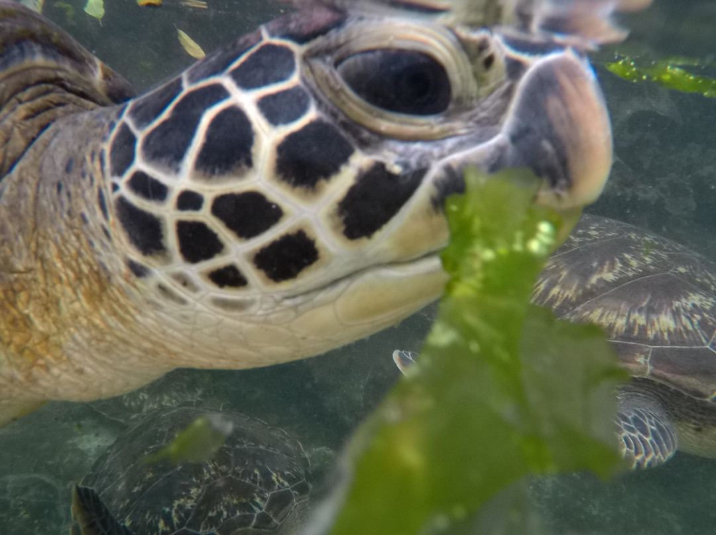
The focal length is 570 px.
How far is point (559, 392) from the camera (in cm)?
11.1
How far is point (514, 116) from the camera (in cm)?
13.6
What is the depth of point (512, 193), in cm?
12.4
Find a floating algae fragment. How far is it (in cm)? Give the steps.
Position in the image: (195, 441)
Edge pixels: (148, 462), (233, 424)
Span in pixels = sqrt((233 - 148)**2 + (462 - 424)**2) = 93 px
Actual span ~ 4.5 cm
Depth = focal length * actual span / span in pixels = 570 * 4.5 / 93 = 27.6 cm
